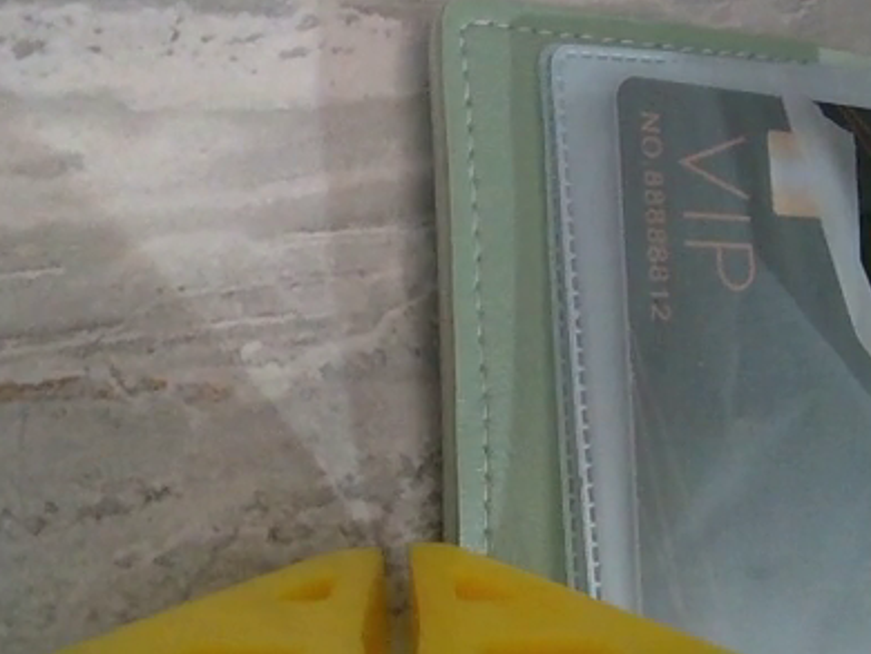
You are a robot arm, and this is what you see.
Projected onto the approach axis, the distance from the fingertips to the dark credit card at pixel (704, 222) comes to 1.1 inches.
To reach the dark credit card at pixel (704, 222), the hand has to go right.
